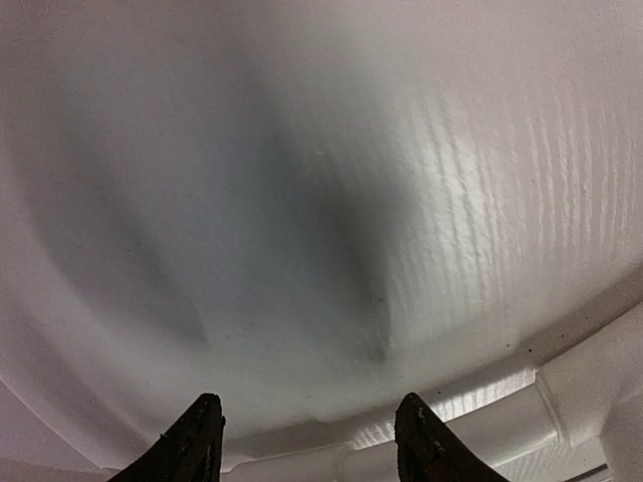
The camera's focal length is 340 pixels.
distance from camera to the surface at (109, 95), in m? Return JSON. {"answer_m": 0.075}
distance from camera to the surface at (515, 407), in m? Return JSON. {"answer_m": 0.098}
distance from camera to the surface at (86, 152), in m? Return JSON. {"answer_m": 0.083}
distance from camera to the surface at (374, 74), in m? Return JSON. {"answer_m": 0.069}
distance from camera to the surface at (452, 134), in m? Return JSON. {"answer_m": 0.073}
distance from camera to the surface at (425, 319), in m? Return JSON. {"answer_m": 0.101}
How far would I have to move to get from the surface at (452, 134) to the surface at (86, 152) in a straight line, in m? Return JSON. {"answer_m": 0.099}
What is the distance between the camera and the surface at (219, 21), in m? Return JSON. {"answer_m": 0.065}
